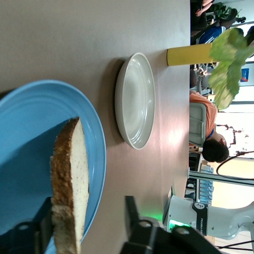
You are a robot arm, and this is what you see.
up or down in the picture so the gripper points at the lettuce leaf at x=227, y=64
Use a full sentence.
In the camera picture, the vertical way to aim at the lettuce leaf at x=227, y=64 is up.
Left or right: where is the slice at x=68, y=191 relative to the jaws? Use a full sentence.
With respect to the fingers, the slice at x=68, y=191 is located on the left.
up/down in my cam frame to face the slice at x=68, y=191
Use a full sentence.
In image space, the end effector points at the slice at x=68, y=191 after moving up.
